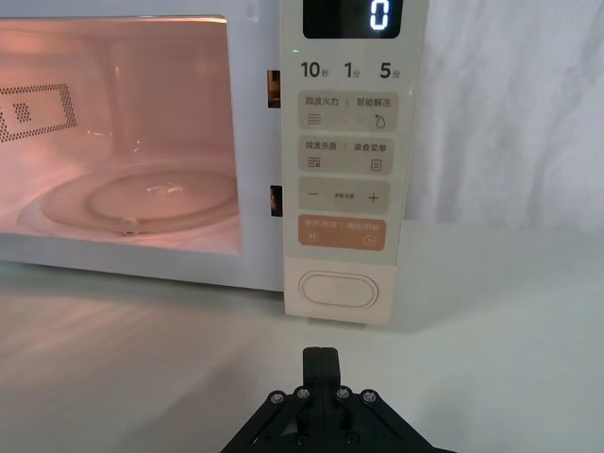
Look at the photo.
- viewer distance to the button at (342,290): 269 millimetres
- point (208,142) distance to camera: 565 millimetres
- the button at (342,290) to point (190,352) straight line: 119 millimetres
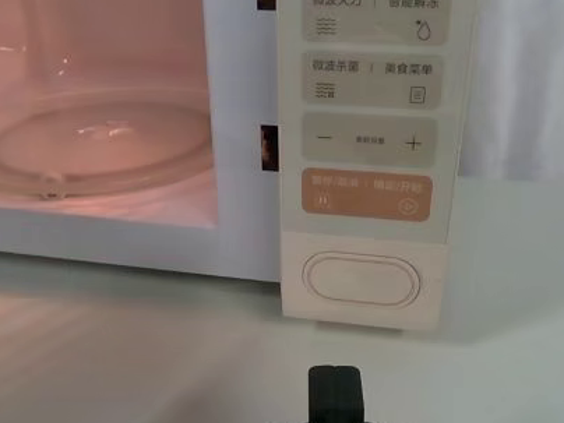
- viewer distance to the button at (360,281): 270 millimetres
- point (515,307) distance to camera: 317 millimetres
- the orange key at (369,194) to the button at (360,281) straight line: 48 millimetres
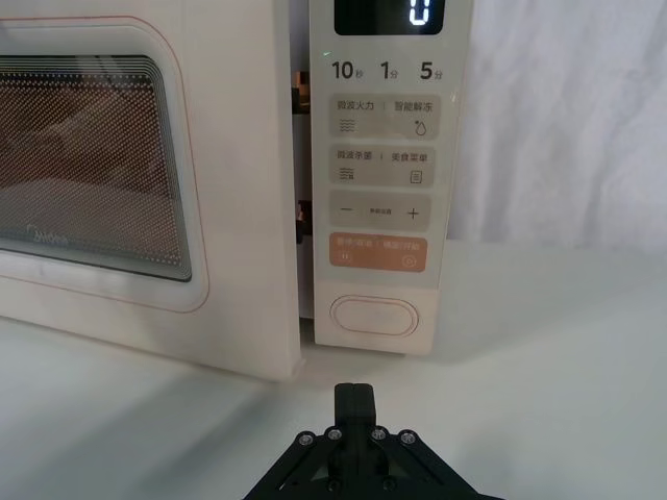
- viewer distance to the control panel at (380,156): 224 millimetres
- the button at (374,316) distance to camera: 268 millimetres
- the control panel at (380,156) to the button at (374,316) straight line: 103 millimetres
